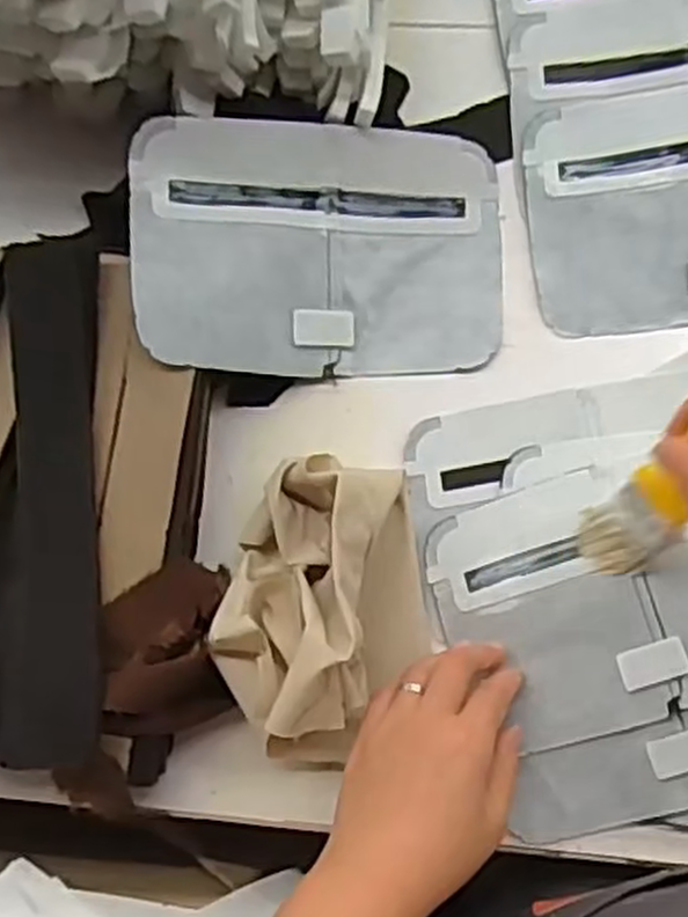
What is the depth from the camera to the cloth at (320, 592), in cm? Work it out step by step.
Edge pixels: (320, 454), (320, 764)
Physical span across the line of sight ≈ 15.5 cm
Span in pixels = 764 - 454 = 310 px
Focal length ≈ 920 px
Distance = focal length × physical span / span in pixels = 920 × 15.5 / 310 = 46.0 cm
